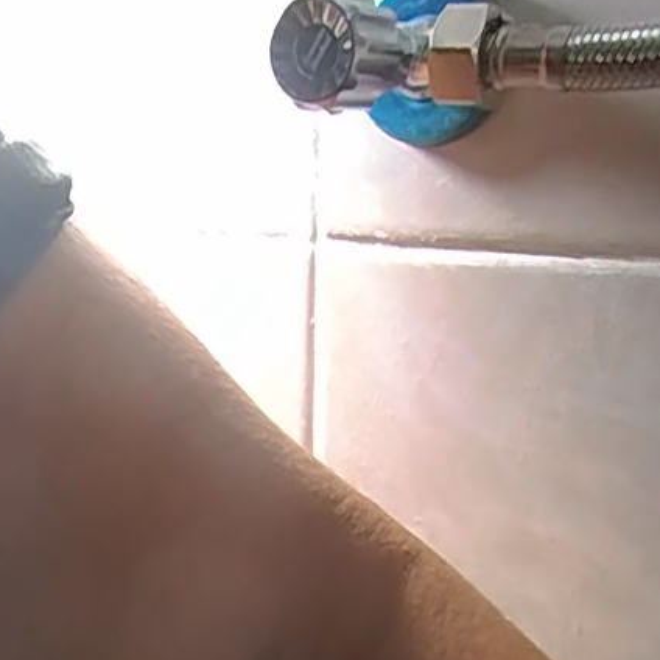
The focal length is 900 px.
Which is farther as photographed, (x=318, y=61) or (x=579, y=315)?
(x=579, y=315)

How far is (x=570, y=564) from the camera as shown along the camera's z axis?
0.26m

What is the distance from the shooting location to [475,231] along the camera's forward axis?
10.16 inches

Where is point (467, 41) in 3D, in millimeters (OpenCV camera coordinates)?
(32, -68, 216)

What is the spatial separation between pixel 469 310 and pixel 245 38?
0.450ft

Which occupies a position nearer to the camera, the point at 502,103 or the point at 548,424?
the point at 502,103

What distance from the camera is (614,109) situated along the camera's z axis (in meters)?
0.23

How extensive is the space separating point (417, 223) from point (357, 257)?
25 mm

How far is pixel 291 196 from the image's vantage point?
29.4 centimetres

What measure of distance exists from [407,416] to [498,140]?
0.09 metres

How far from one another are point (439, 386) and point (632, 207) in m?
0.08

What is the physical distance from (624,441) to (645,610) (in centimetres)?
4.8

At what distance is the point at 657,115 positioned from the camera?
0.22m

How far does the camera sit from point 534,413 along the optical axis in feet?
0.85

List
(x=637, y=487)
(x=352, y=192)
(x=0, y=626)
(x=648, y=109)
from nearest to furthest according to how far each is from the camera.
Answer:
(x=0, y=626) < (x=648, y=109) < (x=637, y=487) < (x=352, y=192)

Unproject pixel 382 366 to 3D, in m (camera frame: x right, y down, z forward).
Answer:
(0.016, 0.012, 0.284)

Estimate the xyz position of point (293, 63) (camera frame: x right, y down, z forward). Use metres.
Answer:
(-0.008, -0.061, 0.209)

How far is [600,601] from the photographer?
25.4 centimetres

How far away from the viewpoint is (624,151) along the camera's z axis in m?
0.23

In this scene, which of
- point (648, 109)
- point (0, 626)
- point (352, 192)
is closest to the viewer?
point (0, 626)

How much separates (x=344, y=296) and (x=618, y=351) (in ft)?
0.28

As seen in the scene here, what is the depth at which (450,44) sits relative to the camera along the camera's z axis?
0.22 metres
